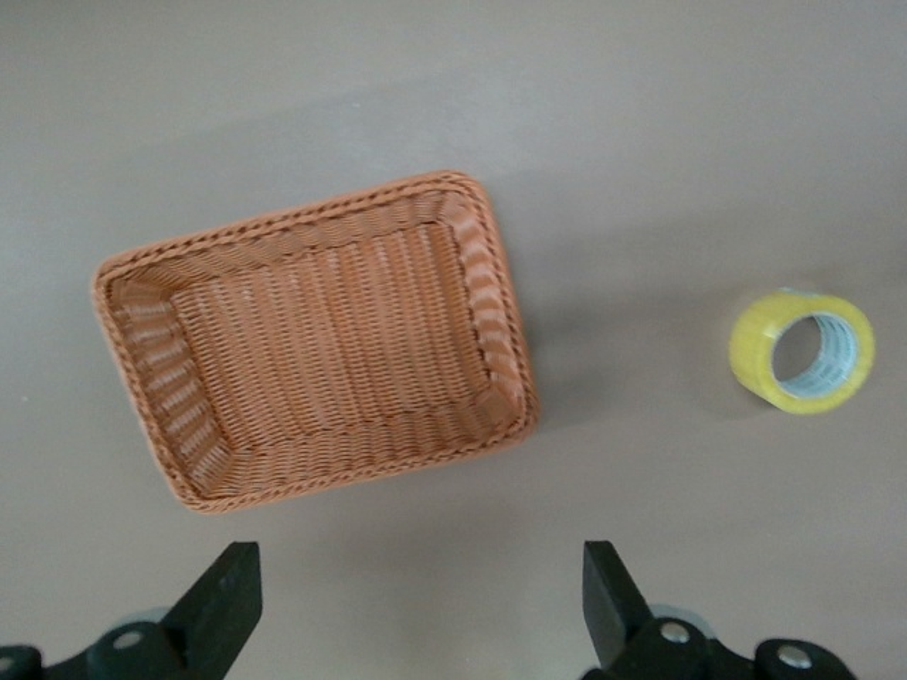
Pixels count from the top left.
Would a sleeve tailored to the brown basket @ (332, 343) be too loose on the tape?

yes

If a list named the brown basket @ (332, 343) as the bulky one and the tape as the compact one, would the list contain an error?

no

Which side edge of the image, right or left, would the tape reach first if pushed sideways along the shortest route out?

right

